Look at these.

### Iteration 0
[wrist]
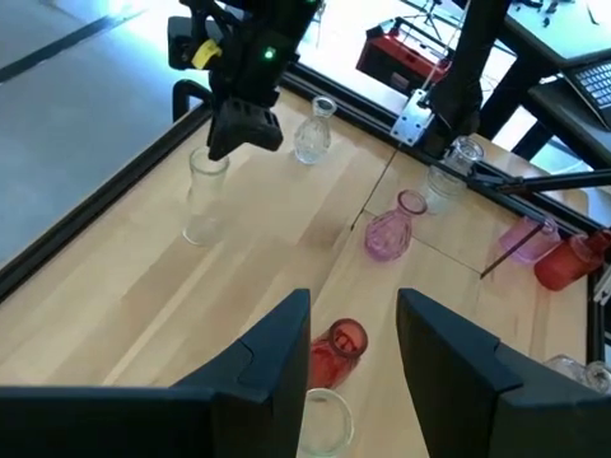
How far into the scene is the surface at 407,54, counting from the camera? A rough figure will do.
Approx. 78 inches.

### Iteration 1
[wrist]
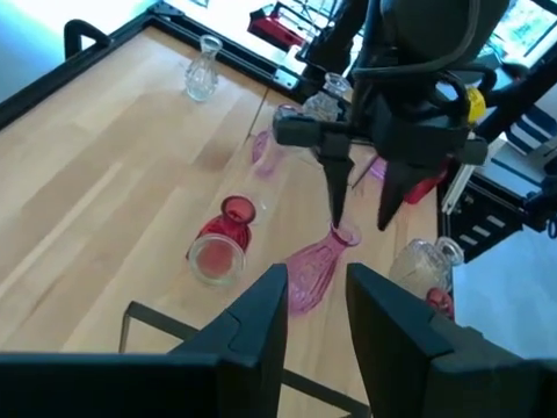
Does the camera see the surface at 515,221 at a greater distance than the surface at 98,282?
Yes.
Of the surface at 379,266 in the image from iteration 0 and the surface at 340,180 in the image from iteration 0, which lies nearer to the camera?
The surface at 379,266 in the image from iteration 0.

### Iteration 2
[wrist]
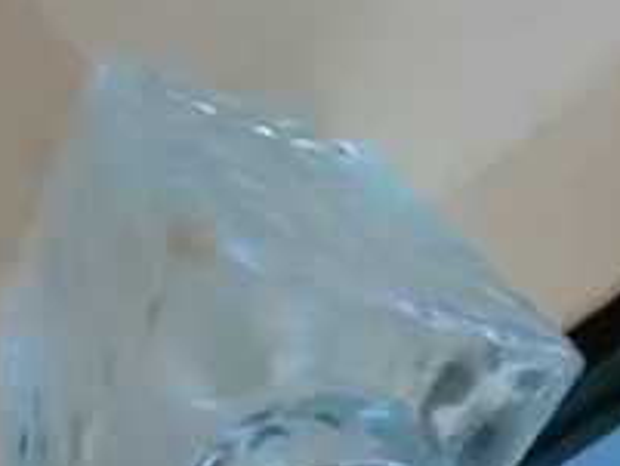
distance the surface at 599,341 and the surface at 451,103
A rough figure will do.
Approx. 3 inches.
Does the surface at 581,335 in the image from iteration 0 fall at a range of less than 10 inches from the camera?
No.
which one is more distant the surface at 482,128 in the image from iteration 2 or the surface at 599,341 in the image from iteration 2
The surface at 599,341 in the image from iteration 2.

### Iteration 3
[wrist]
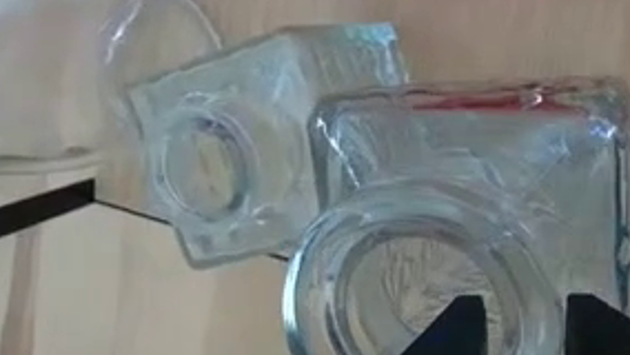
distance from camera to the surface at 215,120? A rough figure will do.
Approx. 7 inches.
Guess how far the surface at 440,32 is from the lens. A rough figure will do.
Approx. 10 inches.
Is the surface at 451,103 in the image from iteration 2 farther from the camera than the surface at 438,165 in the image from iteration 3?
Yes.
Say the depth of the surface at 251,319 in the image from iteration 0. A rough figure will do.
Approx. 20 inches.
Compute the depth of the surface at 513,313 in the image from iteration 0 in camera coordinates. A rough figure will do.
Approx. 25 inches.
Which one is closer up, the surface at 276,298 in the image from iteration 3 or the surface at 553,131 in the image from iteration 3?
The surface at 553,131 in the image from iteration 3.
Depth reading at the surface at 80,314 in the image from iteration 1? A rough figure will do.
Approx. 16 inches.
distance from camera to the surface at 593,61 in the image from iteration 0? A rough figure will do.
Approx. 38 inches.
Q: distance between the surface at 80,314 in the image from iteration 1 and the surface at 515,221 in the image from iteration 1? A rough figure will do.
Approx. 36 inches.
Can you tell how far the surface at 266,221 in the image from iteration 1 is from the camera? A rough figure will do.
Approx. 22 inches.
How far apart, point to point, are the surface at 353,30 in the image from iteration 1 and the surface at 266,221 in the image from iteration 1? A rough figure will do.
Approx. 15 inches.
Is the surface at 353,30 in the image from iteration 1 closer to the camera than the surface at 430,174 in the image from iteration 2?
No.
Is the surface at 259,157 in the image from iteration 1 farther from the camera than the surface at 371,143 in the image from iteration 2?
Yes.
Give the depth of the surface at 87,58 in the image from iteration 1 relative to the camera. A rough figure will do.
Approx. 26 inches.
